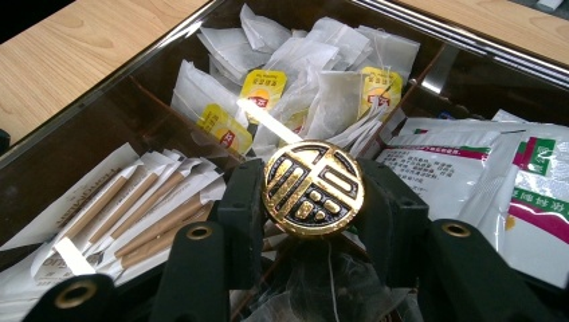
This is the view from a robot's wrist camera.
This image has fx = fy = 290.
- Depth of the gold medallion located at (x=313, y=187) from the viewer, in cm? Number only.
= 8.9
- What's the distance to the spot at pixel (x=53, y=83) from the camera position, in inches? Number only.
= 9.4
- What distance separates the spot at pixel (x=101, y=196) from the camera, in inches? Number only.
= 5.6
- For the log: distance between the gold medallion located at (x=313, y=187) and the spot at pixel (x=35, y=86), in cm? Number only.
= 27.1
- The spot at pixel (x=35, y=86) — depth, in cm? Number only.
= 23.9
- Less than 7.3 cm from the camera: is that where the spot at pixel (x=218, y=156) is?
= No
